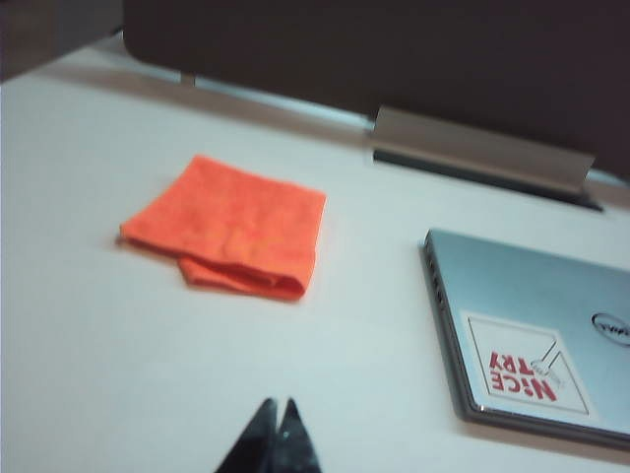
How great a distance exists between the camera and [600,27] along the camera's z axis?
64.2 centimetres

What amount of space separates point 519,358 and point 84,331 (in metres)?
0.32

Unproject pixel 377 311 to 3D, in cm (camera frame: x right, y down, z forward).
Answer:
(4.8, 6.5, 39.3)

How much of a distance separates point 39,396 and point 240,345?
4.95 inches

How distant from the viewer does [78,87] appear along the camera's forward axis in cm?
64.5

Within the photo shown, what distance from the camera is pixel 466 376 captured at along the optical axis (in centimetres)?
32.9

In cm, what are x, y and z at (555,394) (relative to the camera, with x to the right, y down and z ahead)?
(17.1, 11.6, 33.1)

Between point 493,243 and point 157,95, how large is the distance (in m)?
0.53

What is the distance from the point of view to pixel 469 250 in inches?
18.51

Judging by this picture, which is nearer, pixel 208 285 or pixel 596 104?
pixel 208 285

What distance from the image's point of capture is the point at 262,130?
0.67 meters

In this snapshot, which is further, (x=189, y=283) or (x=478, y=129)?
(x=478, y=129)

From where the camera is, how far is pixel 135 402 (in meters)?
0.28

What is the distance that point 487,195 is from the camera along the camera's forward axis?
2.146 ft

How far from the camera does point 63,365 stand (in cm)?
28.6

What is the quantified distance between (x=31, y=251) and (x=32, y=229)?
32 millimetres

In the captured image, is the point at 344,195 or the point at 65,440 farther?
the point at 344,195

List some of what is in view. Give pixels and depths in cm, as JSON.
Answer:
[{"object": "folded bright orange rag", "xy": [227, 228], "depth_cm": 42.2}]
